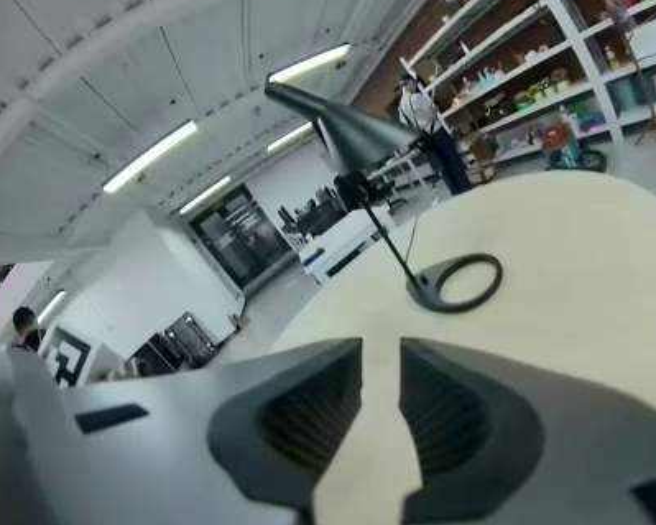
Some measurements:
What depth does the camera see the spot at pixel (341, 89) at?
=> The camera is 4.748 m from the spot at pixel (341, 89).
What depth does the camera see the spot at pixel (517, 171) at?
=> The camera is 2.073 m from the spot at pixel (517, 171).
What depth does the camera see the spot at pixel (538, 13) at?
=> The camera is 0.977 m from the spot at pixel (538, 13).
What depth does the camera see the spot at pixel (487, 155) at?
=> The camera is 2.475 m from the spot at pixel (487, 155).
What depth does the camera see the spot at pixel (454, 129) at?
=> The camera is 2.496 m from the spot at pixel (454, 129).
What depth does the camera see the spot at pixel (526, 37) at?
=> The camera is 1.343 m from the spot at pixel (526, 37).
